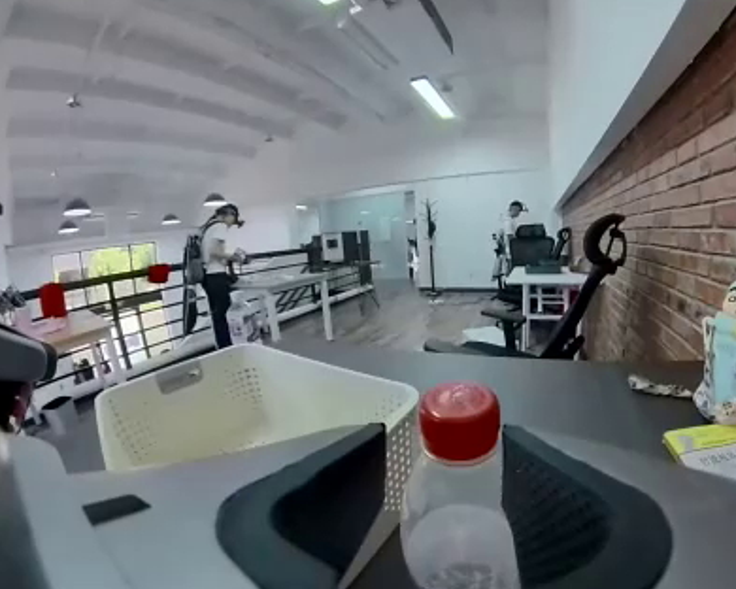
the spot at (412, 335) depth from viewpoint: 10.5 feet.
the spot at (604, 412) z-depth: 1.2 feet.
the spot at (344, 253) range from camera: 13.9 feet.
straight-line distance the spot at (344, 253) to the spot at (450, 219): 6.7 feet.
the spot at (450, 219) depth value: 15.8 feet.
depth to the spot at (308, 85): 13.3 feet.
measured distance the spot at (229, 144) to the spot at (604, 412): 22.6 feet.
